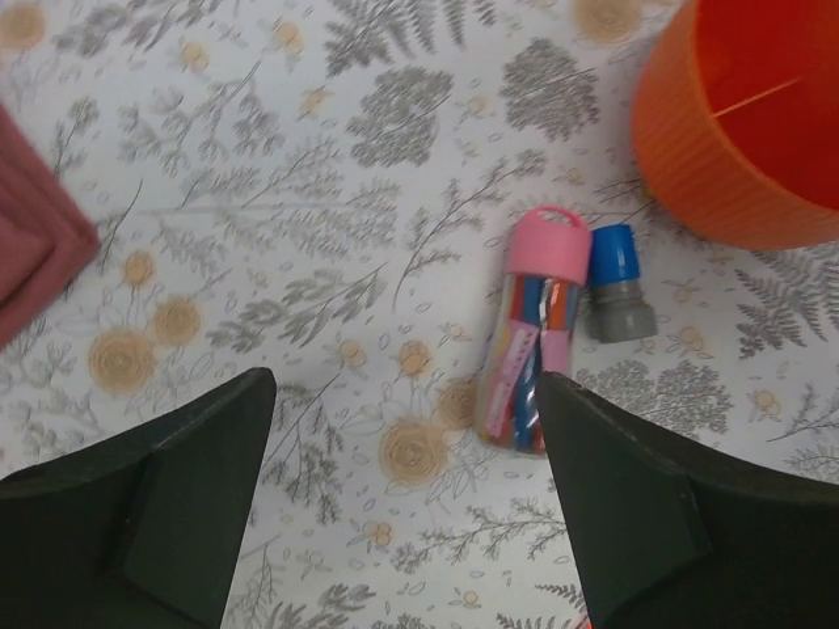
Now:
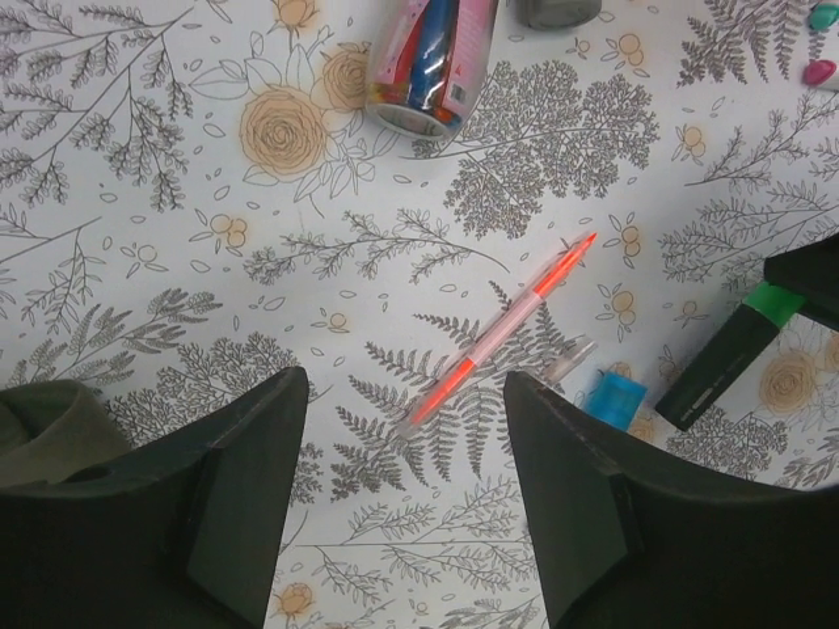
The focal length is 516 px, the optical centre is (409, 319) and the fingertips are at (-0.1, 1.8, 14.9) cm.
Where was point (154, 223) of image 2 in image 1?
[319, 534]
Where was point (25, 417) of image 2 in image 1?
out of view
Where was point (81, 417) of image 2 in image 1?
out of view
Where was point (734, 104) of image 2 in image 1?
[799, 365]
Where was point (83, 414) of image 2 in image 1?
out of view
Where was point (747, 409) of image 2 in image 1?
out of view
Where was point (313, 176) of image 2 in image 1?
[439, 482]
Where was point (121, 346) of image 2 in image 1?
out of view
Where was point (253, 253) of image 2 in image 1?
[397, 549]
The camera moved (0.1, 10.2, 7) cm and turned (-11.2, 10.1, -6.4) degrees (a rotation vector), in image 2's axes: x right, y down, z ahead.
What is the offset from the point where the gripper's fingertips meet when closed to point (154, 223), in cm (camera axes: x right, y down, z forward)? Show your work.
In image 1: (319, 534)
Lens distortion: small
Corrected for the turn = (319, 534) rotated by (11.2, -10.1, 6.4) degrees = (211, 415)
Disparity in y = 415 - 223 = 192 px
Pixels from centre = 415 - 319 = 96 px
Depth = (focal length * move down - pixels from centre * move ahead) / disparity = (516 * 10.2 - 96 * 7) / 192 = (5263.2 - 672) / 192 = 4591.2 / 192 = 23.9 cm
Right of the camera = (x - centre x) * depth / focal length = (154 - 409) * 23.9 / 516 = -11.8 cm
Down from the camera = (y - centre y) * depth / focal length = (223 - 319) * 23.9 / 516 = -4.4 cm
From the fingertips = (right, down, depth) - fingertips = (-11.8, -4.4, 23.9) - (-0.1, 1.8, 14.9) = (-11.7, -6.2, 9.0) cm
Between the fingers? no
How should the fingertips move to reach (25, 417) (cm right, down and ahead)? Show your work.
In image 1: out of view, so can't triangulate
Depth by eye: about 23.5 cm
Right of the camera: about -17.8 cm
Down from the camera: about 4.5 cm
From the fingertips = (right, down, depth) - fingertips = (-17.8, 4.5, 23.5) - (-0.1, 1.8, 14.9) = (-17.7, 2.7, 8.6) cm
Between the fingers? no
